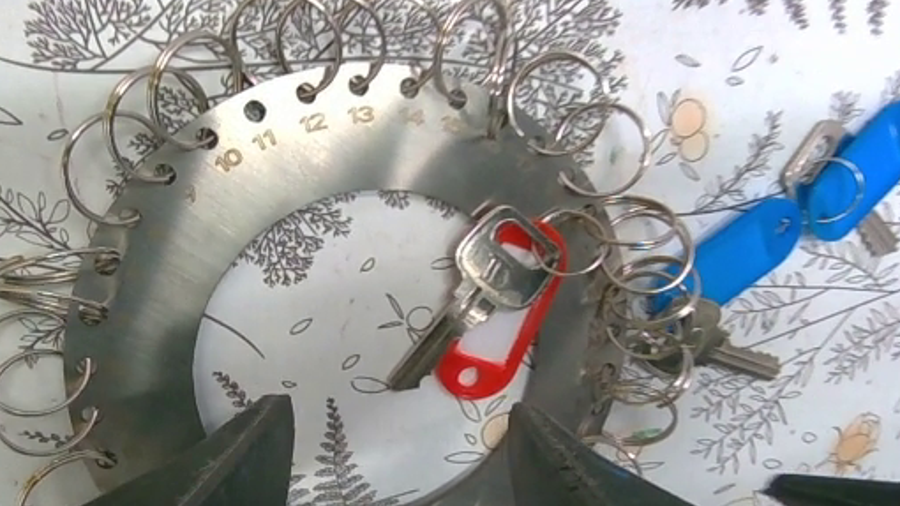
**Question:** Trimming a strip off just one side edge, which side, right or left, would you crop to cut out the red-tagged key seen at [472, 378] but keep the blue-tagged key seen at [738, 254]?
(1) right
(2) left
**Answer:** 2

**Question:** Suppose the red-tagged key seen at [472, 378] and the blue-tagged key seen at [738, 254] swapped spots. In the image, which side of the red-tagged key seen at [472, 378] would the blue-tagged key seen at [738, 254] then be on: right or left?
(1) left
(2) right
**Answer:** 1

